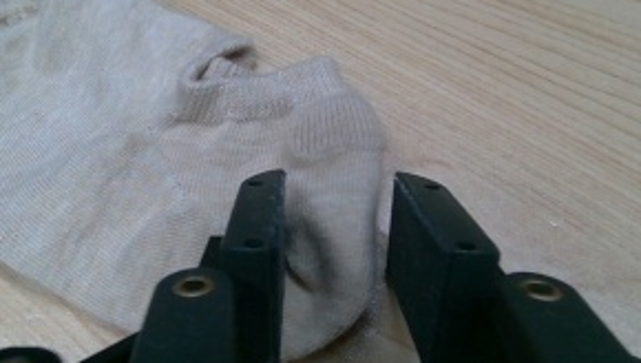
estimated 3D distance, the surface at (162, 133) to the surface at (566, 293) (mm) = 87
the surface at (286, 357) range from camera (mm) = 91
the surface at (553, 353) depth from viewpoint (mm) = 57
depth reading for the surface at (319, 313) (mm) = 88
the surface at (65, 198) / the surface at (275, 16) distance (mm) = 85
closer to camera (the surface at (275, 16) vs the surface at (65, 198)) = surface at (65, 198)
